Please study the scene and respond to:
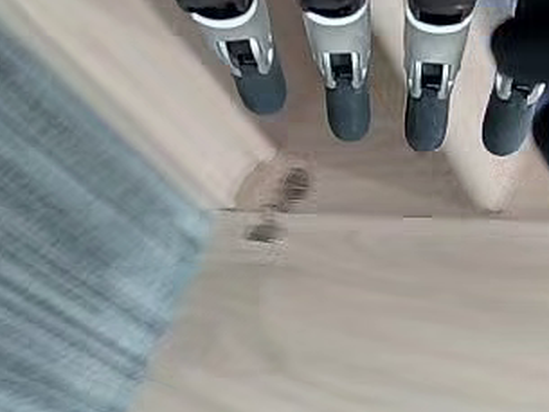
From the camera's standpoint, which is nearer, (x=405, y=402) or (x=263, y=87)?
(x=263, y=87)

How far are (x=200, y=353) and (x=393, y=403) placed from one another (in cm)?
25.9

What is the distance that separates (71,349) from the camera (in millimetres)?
699

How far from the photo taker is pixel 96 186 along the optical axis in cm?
71.7

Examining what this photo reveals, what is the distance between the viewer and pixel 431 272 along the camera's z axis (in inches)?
17.91

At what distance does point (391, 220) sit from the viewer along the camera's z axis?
0.52 metres

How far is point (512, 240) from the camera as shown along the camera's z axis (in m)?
0.42

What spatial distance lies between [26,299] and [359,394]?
403mm

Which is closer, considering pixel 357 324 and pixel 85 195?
pixel 357 324

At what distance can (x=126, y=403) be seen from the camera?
0.66m

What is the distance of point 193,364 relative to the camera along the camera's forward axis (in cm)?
61.7

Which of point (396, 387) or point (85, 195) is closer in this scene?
point (396, 387)

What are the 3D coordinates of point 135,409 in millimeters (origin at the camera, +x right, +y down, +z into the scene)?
(-150, 227, 648)

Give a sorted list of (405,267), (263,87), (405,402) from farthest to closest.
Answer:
(405,267) > (405,402) > (263,87)

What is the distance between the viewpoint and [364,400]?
440 millimetres

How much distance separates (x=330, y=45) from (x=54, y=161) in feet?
1.90

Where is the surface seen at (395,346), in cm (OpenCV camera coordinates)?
(9.8, 11.5, 44.4)

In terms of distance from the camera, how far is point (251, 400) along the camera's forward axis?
531 millimetres

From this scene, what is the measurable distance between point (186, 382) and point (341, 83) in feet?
1.63

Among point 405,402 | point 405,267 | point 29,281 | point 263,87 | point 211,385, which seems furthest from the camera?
point 29,281

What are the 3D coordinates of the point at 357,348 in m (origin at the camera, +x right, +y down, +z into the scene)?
(0.070, 0.122, 0.470)

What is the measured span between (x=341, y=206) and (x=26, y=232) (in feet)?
1.12

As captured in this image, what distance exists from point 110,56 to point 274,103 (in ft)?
1.61
